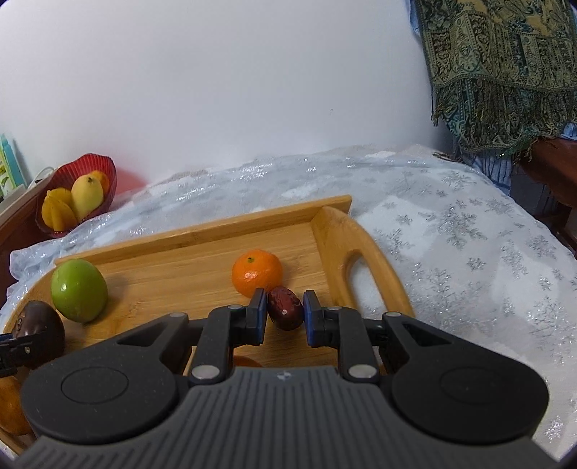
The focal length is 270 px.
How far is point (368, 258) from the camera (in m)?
0.166
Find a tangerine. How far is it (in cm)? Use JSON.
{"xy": [257, 269], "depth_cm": 18.1}
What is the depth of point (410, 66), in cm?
45.9
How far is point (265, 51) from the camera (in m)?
0.447
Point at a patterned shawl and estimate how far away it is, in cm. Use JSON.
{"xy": [478, 44], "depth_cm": 29.7}
